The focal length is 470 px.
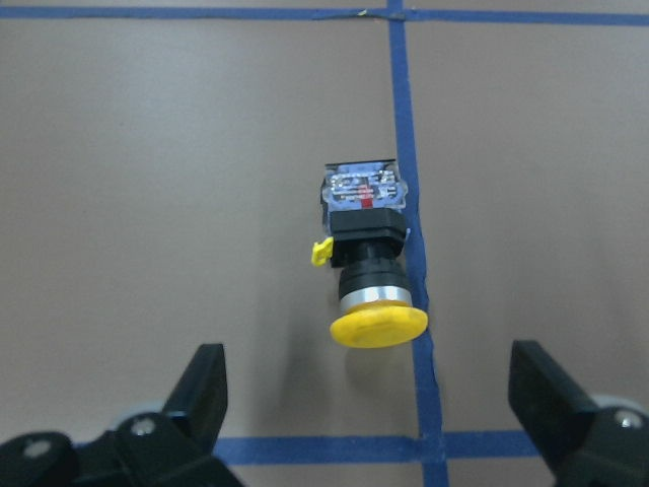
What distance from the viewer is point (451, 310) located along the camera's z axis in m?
0.220

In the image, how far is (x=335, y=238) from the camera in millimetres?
204

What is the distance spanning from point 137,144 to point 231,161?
52mm

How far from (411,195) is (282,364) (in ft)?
0.359

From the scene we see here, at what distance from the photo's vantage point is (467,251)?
23.5 centimetres

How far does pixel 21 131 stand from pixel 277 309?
174 millimetres

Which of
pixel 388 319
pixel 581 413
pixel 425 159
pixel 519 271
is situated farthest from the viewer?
pixel 425 159

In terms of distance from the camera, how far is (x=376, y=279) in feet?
0.632

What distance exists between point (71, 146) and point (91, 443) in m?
0.197

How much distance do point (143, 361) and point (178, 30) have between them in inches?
8.07

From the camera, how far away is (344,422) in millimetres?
194

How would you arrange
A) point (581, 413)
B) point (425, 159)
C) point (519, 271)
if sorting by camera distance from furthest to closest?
point (425, 159)
point (519, 271)
point (581, 413)

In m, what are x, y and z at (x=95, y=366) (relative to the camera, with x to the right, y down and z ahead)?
(-0.098, 0.052, 0.200)

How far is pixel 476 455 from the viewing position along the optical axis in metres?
0.191

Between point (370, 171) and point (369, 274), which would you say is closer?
point (369, 274)

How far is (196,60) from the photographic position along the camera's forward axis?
280 millimetres

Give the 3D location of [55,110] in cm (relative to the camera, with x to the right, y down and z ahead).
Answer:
(-15.1, -7.5, 26.0)

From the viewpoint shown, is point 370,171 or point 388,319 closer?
point 388,319

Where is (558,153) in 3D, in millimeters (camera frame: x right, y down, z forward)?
(131, -52, 267)

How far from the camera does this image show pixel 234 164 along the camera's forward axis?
0.247 meters

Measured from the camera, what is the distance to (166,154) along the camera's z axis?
9.80 inches

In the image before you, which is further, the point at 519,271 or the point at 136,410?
the point at 519,271

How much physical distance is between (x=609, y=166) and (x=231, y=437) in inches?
9.61
